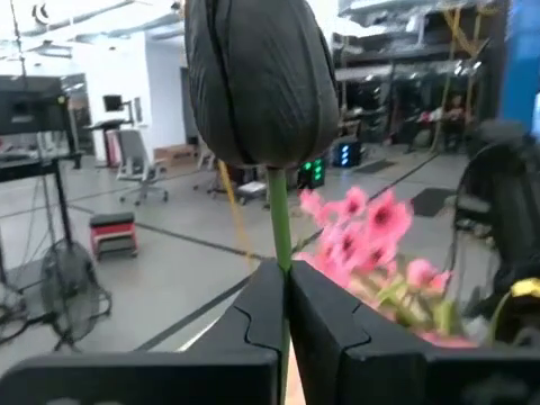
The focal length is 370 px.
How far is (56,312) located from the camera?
73.75 inches

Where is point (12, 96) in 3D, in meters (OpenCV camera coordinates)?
(-1.526, -0.632, 2.053)

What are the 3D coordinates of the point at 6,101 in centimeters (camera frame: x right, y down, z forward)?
(-154.4, -59.0, 202.1)

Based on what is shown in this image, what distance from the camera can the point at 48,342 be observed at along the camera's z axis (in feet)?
6.267

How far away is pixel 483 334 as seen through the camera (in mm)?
575

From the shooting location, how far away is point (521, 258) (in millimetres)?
529

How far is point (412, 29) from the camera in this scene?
213.86 inches

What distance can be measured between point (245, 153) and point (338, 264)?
15.7 cm

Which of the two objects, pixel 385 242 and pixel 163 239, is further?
pixel 163 239

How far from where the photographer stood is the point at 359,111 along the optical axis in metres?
5.840

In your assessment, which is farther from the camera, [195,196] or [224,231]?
[195,196]

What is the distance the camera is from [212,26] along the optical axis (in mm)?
84

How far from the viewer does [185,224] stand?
3.809 metres

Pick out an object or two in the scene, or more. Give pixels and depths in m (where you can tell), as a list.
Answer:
- thin green stalk (279, 230)
- dark closed bud (260, 78): 0.086 m

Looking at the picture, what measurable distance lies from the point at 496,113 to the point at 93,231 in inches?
113.48

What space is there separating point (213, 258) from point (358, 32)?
14.158 feet

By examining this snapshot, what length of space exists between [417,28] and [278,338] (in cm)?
630.8

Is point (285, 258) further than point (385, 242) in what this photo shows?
No
